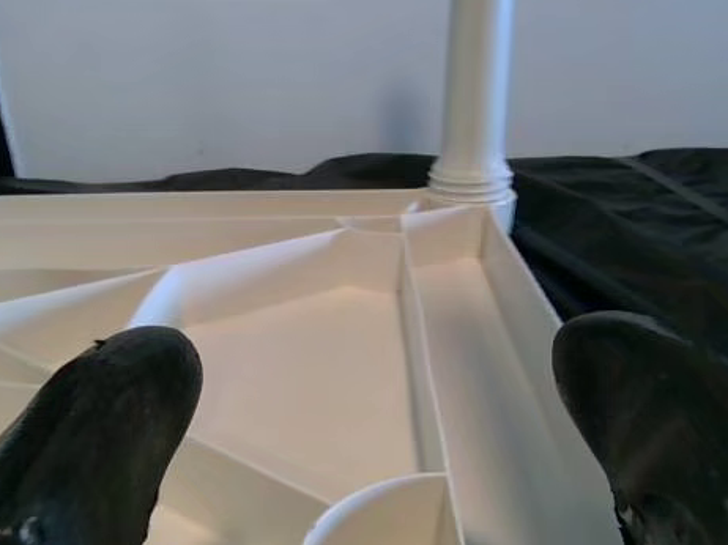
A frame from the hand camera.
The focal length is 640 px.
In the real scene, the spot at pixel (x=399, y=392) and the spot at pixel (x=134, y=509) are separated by 15 centimetres, point to point.
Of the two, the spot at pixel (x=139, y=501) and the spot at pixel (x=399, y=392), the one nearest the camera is the spot at pixel (x=139, y=501).
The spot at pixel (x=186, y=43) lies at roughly 57 centimetres from the camera.
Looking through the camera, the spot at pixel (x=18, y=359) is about 21 centimetres away.
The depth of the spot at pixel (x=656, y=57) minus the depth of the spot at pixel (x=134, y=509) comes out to 52 centimetres.
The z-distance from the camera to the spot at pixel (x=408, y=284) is 29 centimetres.
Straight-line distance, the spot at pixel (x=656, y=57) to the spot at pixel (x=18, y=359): 58 centimetres.
